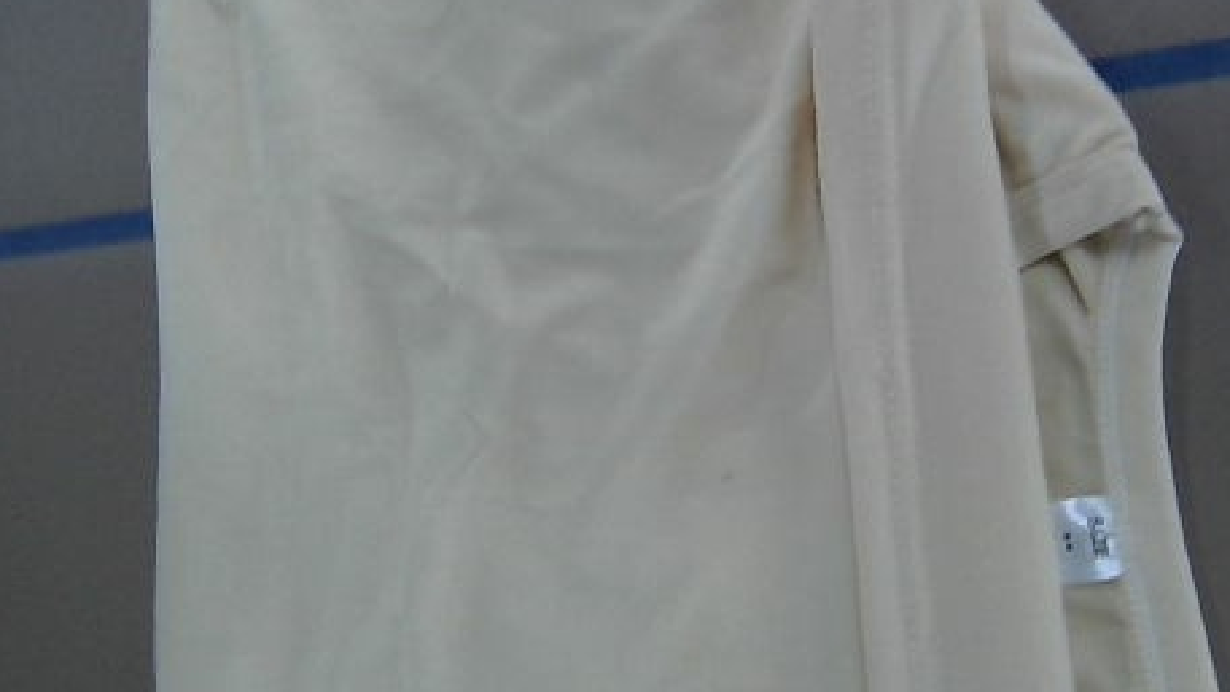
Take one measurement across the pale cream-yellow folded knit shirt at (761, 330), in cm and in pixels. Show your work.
True span ≈ 27.8 cm
Opposite edges: (162, 339), (1163, 324)
Apparent span = √((1163 - 162)² + (339 - 324)²) = 1001 px
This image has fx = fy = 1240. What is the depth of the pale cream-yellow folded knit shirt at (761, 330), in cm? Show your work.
Distance = focal length · true span / apparent span = 1240 · 27.8 / 1001 = 34.4 cm
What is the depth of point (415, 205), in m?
0.347
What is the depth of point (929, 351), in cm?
29.9
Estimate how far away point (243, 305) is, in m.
0.358
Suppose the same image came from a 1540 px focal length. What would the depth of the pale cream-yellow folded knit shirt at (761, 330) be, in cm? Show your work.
Distance = focal length · true span / apparent span = 1540 · 27.8 / 1001 = 42.8 cm
